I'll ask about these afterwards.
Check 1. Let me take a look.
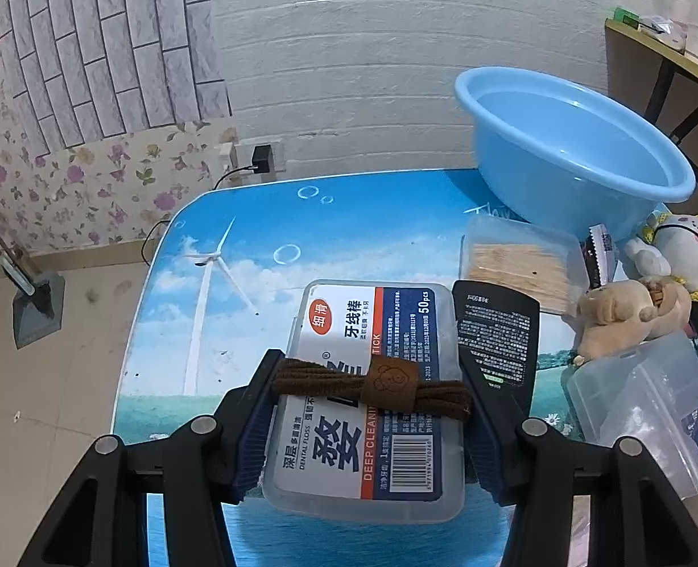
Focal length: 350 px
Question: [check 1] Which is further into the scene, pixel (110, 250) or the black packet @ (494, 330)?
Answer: pixel (110, 250)

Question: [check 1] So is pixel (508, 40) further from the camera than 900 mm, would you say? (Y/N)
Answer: N

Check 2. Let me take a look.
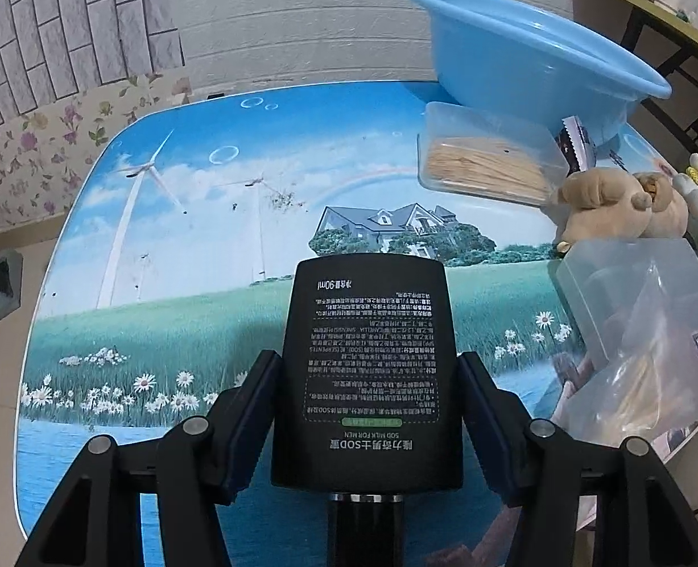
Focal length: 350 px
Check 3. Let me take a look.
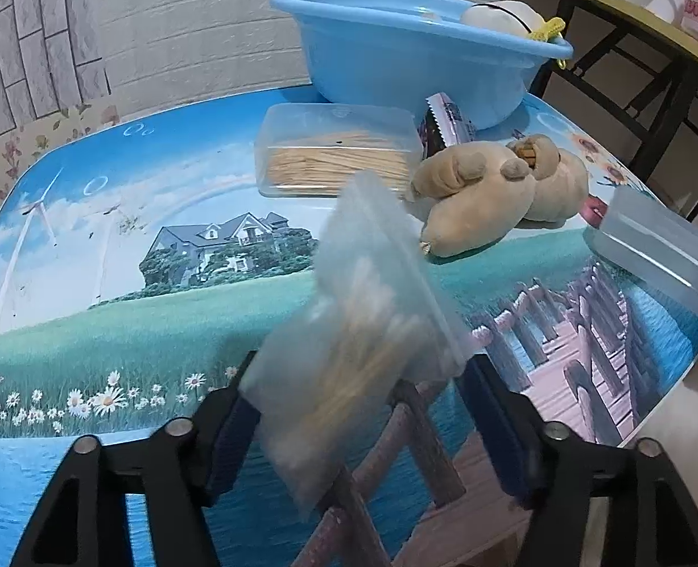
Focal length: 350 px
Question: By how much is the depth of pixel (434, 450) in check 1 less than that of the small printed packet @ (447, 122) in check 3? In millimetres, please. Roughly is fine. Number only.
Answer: 106

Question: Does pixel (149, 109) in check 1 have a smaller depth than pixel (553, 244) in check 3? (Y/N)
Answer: N

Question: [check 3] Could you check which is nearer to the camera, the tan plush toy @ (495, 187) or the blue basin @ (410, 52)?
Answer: tan plush toy

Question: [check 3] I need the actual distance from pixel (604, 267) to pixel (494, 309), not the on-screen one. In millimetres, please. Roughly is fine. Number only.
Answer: 93

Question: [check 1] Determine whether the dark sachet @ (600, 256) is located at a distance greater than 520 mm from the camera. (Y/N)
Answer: N

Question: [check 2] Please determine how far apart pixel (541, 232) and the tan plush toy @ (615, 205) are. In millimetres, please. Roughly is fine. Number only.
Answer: 49

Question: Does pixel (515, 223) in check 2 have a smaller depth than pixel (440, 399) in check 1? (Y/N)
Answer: N

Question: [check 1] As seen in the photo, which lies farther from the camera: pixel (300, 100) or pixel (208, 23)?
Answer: pixel (300, 100)

